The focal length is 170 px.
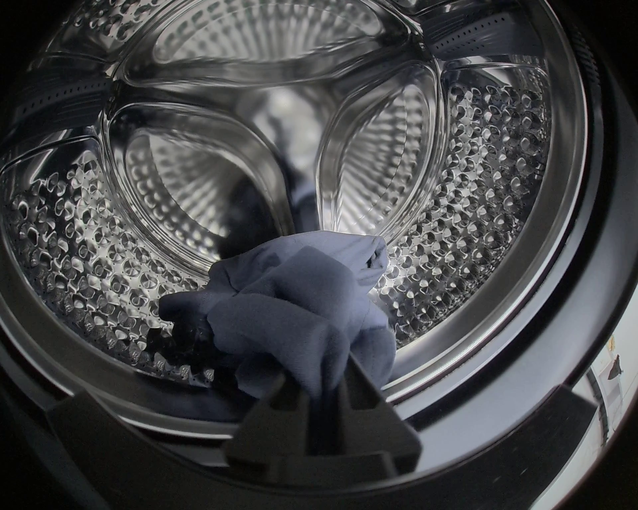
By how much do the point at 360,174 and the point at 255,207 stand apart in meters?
0.146

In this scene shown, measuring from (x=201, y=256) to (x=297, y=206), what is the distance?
18.5cm

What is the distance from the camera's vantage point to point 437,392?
0.077 metres

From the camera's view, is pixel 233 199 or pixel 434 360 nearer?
pixel 434 360

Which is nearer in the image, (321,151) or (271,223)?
(321,151)

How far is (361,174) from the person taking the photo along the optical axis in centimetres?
20.5

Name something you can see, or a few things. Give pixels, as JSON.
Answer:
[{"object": "dark blue garment", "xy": [298, 312]}]

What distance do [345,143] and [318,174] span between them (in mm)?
49

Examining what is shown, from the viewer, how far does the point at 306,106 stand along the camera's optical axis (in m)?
0.149

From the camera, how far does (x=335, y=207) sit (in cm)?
22.0

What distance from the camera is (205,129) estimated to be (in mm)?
142

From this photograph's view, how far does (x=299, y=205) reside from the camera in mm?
213

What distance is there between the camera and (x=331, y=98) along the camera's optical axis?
146mm

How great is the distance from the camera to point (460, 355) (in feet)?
0.282

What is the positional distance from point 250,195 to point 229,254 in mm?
111

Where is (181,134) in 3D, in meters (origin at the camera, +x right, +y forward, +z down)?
(-0.160, 0.141, -0.139)

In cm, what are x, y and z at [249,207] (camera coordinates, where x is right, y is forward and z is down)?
(-9.6, 22.3, -6.5)

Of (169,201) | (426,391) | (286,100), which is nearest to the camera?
(426,391)
